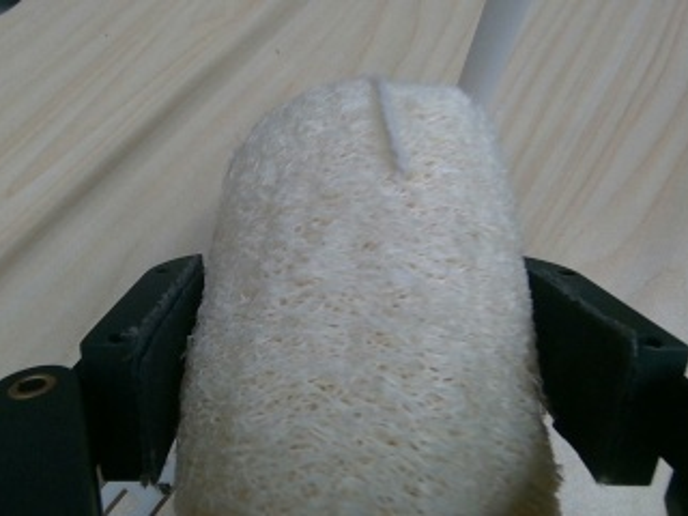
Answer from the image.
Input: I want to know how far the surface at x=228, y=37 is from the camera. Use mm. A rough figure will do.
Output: 181 mm from the camera.
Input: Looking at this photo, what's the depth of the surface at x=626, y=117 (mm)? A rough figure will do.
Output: Maybe 174 mm.
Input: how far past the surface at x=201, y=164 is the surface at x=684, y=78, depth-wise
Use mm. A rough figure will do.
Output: It's 28 mm farther away.
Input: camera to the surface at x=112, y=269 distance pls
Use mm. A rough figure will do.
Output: It's roughly 138 mm from the lens.
